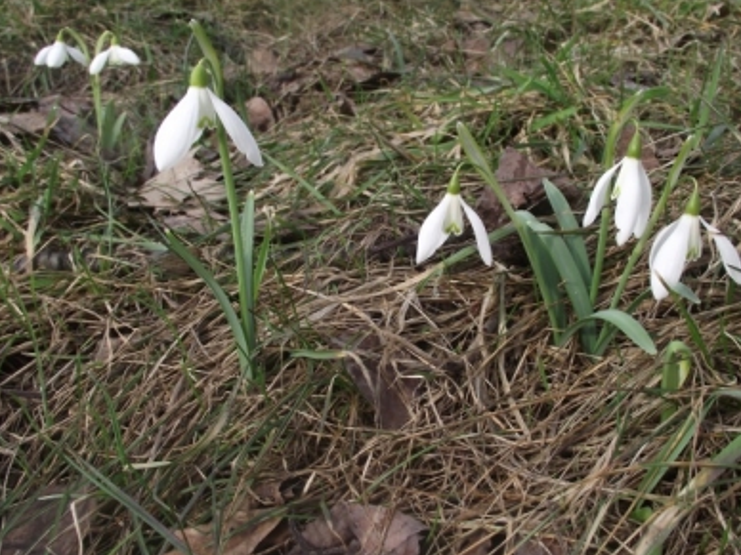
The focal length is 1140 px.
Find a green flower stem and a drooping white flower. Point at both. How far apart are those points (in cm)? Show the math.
Green flower stem: pixel (235, 214), depth ≈ 35.2 cm
Drooping white flower: pixel (197, 121), depth ≈ 32.8 cm
Gap in the image plane ≈ 2.6 cm
Depth gap = 35.2 - 32.8 = 2.4 cm
Straight-line distance = sqrt(gap in the image plane^2 + depth gap^2) = sqrt(2.6^2 + 2.4^2) = 3.5 cm
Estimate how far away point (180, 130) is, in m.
0.32
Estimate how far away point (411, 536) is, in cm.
32.0
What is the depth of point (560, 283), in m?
0.37
